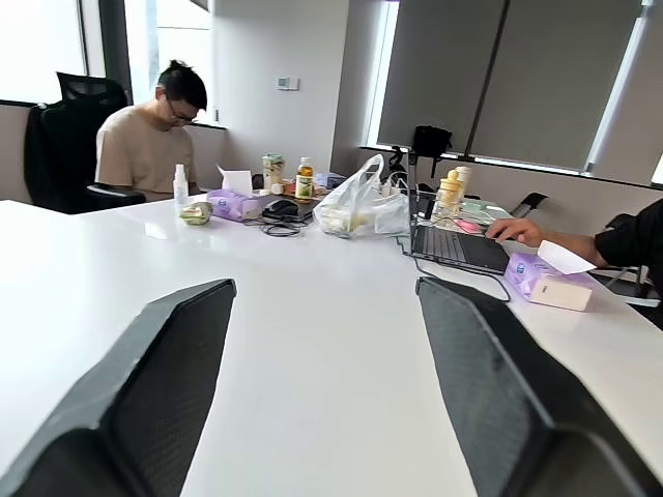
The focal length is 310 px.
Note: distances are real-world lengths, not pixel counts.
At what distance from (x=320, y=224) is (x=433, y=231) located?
0.37m

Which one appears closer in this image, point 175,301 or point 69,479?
point 69,479

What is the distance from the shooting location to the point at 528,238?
878mm

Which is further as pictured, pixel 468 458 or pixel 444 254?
pixel 444 254

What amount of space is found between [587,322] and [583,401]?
25.78 inches

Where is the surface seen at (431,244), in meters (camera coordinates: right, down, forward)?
(0.271, -0.059, 0.842)

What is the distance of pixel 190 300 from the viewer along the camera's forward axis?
75 mm

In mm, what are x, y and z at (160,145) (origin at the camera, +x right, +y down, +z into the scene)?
(-737, -526, 1364)

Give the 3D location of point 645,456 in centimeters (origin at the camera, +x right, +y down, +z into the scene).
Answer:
(30.9, 18.5, 29.8)

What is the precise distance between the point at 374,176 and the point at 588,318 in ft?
1.75

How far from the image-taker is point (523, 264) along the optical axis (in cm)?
62.4

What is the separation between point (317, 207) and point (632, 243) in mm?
793

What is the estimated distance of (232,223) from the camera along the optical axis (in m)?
0.80

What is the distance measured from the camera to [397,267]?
0.67 meters

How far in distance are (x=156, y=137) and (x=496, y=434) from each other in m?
1.61

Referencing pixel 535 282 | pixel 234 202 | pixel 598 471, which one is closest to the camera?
pixel 598 471

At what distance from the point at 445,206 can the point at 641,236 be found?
526 millimetres

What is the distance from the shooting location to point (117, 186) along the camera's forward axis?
126.9 cm

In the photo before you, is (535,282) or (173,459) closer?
(173,459)

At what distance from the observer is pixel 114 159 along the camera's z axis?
1250mm

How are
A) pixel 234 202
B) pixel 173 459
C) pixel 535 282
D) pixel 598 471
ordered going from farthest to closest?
pixel 234 202, pixel 535 282, pixel 173 459, pixel 598 471

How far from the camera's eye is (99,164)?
1.25 meters

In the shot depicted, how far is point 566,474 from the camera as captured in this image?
0.05 m
